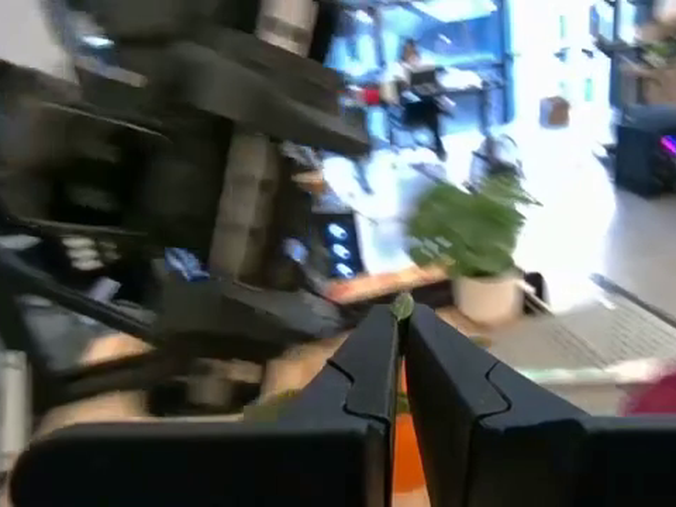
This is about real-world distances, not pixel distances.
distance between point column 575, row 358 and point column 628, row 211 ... 313 centimeters
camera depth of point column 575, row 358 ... 39 centimeters
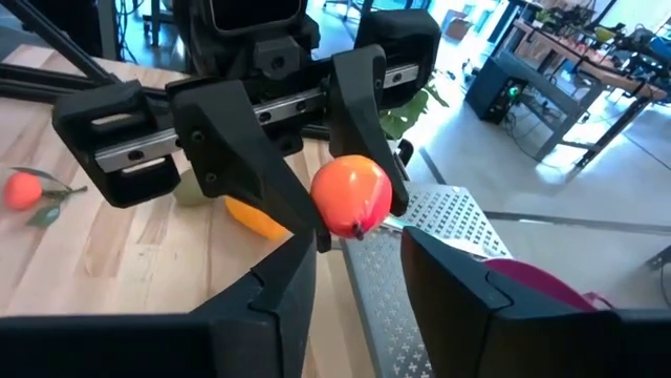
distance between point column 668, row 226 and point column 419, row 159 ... 228 centimeters
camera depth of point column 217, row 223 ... 49 centimeters
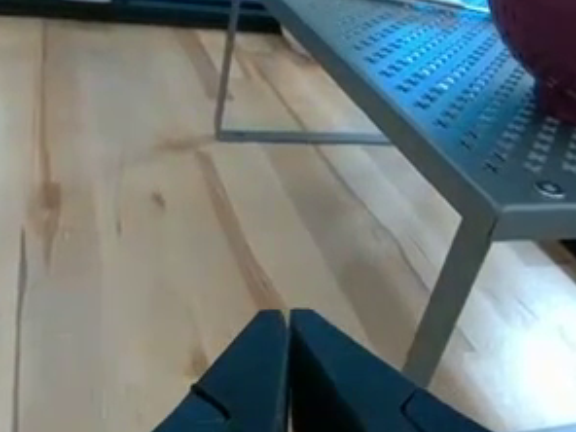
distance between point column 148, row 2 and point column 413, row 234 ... 45 centimeters
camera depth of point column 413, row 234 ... 43 centimeters
